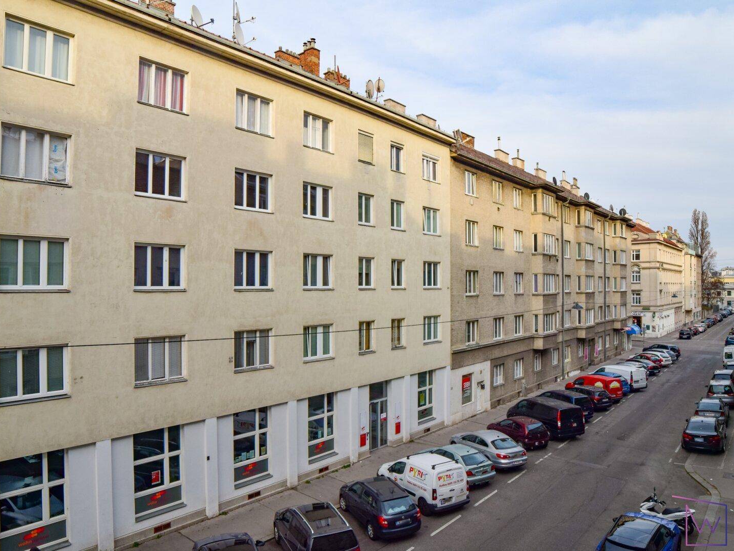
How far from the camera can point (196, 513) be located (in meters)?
15.9

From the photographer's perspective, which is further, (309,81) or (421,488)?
(309,81)

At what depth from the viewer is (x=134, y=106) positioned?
14934mm

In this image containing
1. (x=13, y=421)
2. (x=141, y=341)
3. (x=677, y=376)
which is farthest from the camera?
(x=677, y=376)

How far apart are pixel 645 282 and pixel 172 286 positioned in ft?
231

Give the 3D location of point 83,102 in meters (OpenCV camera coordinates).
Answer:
(-7.66, -4.69, 13.90)

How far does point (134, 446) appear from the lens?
1483cm

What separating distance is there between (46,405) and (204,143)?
888cm

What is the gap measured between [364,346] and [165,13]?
14.4 m

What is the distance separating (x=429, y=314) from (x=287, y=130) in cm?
1199

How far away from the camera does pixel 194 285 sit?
16230 millimetres

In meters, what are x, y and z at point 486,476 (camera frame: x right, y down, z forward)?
(4.34, 7.30, 18.49)

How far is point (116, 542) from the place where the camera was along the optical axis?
1415cm

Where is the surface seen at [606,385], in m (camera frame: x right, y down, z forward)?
(15.46, 7.07, 32.61)

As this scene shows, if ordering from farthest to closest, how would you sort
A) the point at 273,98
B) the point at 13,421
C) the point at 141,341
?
the point at 273,98 > the point at 141,341 > the point at 13,421

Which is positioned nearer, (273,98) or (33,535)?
(33,535)

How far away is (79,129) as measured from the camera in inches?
544

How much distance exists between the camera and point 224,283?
1700 centimetres

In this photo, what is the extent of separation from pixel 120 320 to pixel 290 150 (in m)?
8.69

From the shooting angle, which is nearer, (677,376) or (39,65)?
(39,65)

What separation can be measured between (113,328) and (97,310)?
0.67 m

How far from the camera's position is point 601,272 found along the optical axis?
47.9 metres

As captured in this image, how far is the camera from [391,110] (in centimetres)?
2372
